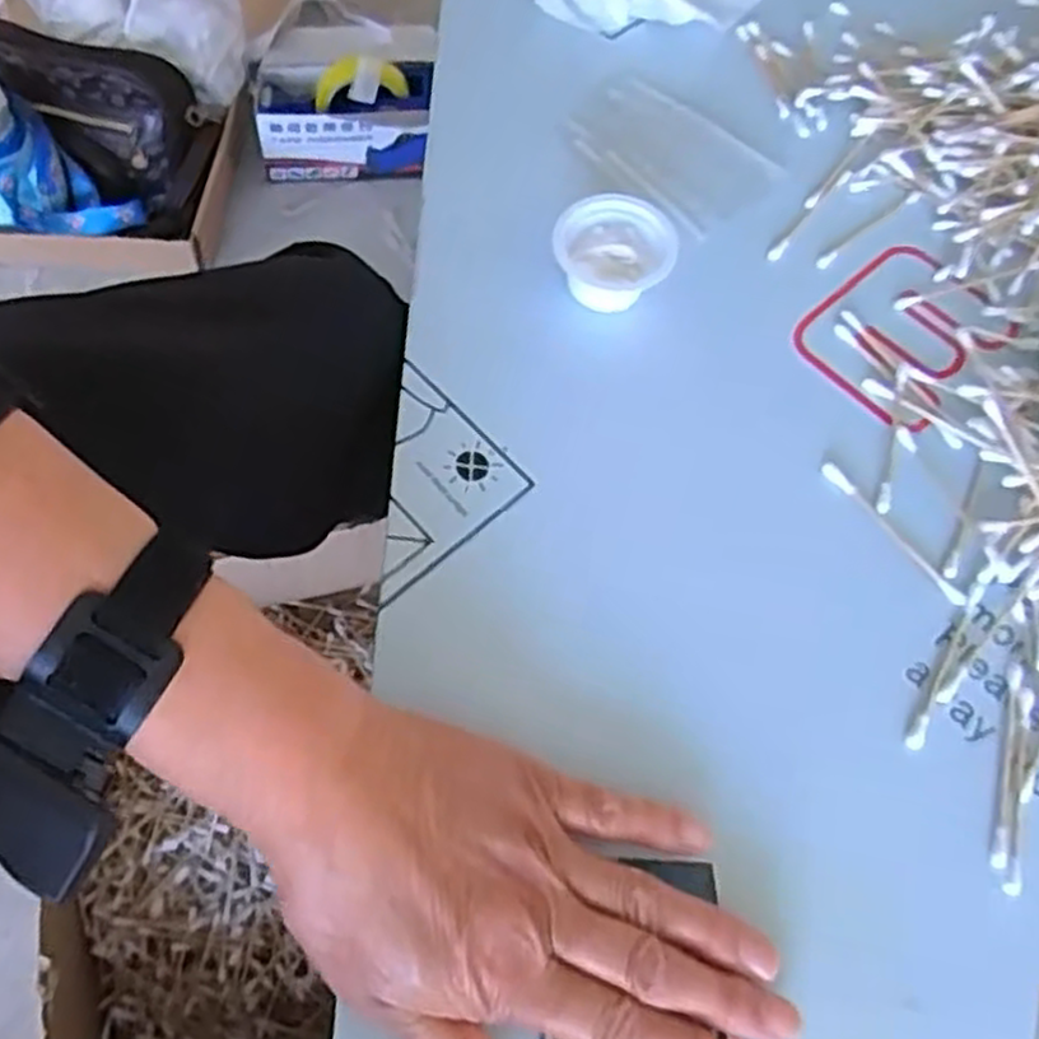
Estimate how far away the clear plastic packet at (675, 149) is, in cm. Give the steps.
Edges: (580, 107), (746, 210)
Physical size ≈ 10.0 cm
Size in the image = √((746 - 580)² + (210 - 107)²) = 195 px
Focal length ≈ 930 px
Depth = focal length × physical size / size in the image = 930 × 10.0 / 195 = 47.7 cm
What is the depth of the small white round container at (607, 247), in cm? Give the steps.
Edges: (551, 248), (679, 248)
Physical size ≈ 5.8 cm
Size in the image = 679 - 551 = 128 px
Depth = focal length × physical size / size in the image = 930 × 5.8 / 128 = 42.1 cm
